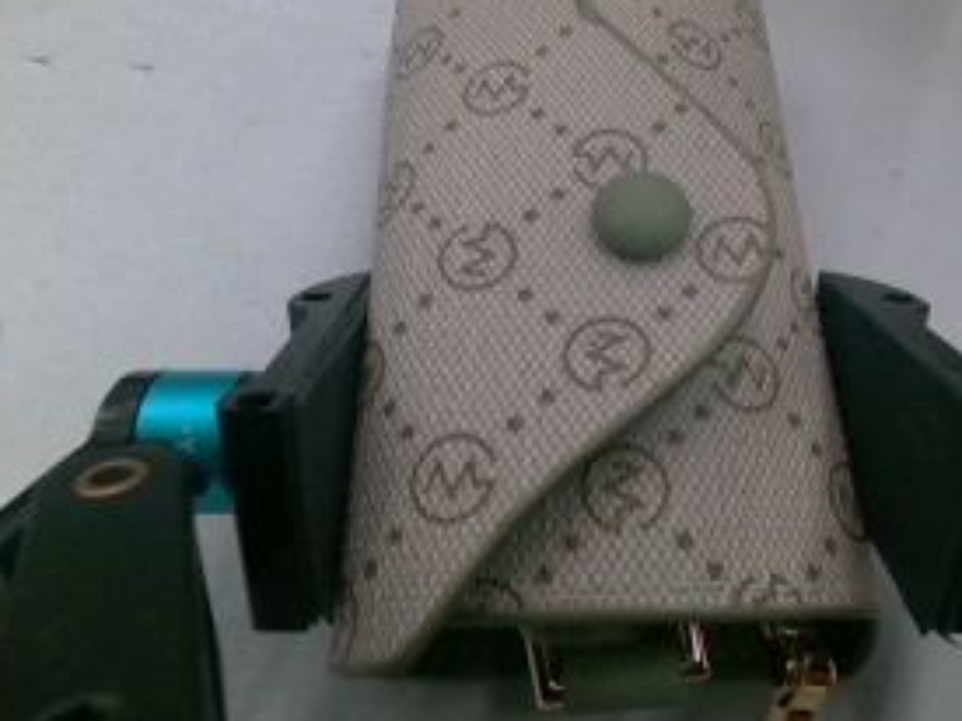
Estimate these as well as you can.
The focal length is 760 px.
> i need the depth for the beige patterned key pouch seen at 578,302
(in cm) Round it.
8 cm
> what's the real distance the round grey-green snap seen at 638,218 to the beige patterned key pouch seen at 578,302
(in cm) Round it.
1 cm
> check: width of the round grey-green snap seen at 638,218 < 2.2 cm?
yep
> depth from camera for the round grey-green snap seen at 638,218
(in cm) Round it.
8 cm
